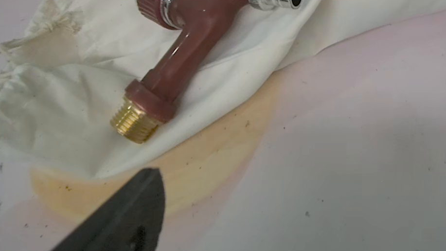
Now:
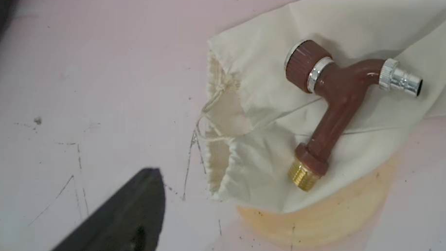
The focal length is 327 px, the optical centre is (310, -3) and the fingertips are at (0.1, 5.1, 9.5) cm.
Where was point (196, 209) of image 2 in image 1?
out of view
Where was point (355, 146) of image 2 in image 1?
[214, 79]
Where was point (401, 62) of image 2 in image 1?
out of view
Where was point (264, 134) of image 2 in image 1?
[84, 67]
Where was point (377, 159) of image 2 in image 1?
[242, 91]
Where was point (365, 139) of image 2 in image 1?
[228, 67]
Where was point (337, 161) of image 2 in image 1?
[189, 102]
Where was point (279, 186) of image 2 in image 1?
[97, 139]
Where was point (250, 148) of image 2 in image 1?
[52, 78]
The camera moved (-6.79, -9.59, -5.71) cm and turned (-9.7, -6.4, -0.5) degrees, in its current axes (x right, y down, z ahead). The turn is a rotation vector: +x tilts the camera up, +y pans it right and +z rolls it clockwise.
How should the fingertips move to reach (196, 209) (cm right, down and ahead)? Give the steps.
In image 1: out of view, so can't triangulate
Depth by eye ≈ 26.0 cm
Right of the camera ≈ -9.1 cm
Down from the camera ≈ 15.7 cm
Offset = (right, down, depth) − fingertips = (-9.1, 15.7, 26.0) − (0.1, 5.1, 9.5) = (-9.2, 10.6, 16.5) cm
Between the fingers? no
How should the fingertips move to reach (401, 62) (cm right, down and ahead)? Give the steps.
In image 1: out of view, so can't triangulate
Depth by eye ≈ 26.5 cm
Right of the camera ≈ 7.3 cm
Down from the camera ≈ 4.8 cm
Offset = (right, down, depth) − fingertips = (7.3, 4.8, 26.5) − (0.1, 5.1, 9.5) = (7.2, -0.3, 17.0) cm
Between the fingers? no
